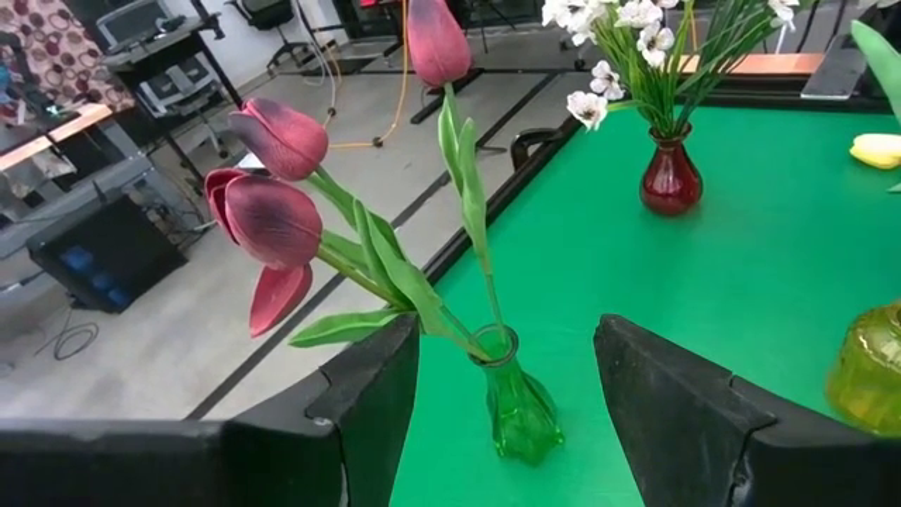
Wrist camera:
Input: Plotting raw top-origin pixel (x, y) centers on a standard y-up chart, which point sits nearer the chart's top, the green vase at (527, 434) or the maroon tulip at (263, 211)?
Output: The green vase
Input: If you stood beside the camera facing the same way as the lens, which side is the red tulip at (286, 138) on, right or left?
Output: Left
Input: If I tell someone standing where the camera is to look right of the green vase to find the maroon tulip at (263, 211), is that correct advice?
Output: No
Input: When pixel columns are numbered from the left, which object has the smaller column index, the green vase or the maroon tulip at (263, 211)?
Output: The maroon tulip
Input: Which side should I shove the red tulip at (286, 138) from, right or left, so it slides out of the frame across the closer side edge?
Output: Right
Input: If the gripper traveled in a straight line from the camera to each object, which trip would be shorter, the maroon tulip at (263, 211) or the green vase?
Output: The maroon tulip
